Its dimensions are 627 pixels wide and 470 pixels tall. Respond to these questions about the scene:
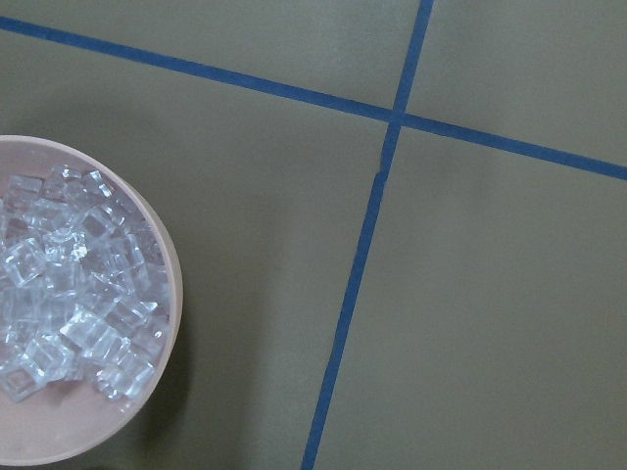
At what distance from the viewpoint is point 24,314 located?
1.032 feet

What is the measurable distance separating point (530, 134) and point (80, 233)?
342mm

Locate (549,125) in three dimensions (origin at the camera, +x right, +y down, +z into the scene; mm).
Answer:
(183, -84, 354)

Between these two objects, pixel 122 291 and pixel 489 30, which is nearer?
pixel 122 291

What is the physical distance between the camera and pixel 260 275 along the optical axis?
364 mm

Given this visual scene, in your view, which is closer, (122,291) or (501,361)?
(122,291)

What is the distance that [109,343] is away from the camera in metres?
0.31

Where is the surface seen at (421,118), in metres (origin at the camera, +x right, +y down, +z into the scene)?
(0.084, -0.090, 0.356)

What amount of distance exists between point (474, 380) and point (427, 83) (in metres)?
0.24

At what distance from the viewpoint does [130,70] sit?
362mm

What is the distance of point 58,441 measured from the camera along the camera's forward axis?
0.30 m

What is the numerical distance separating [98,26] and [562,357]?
17.93 inches

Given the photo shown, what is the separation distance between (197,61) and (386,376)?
294 millimetres

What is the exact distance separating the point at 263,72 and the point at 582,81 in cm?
25.0

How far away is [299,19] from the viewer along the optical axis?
1.170 ft

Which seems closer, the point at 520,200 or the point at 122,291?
the point at 122,291

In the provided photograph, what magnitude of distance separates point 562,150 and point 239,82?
0.26 meters

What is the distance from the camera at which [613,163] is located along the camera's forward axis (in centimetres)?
35.4

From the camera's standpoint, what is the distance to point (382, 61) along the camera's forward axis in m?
0.36

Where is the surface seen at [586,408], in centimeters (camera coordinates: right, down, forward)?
(21.7, 14.1, 36.1)

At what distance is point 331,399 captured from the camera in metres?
0.37
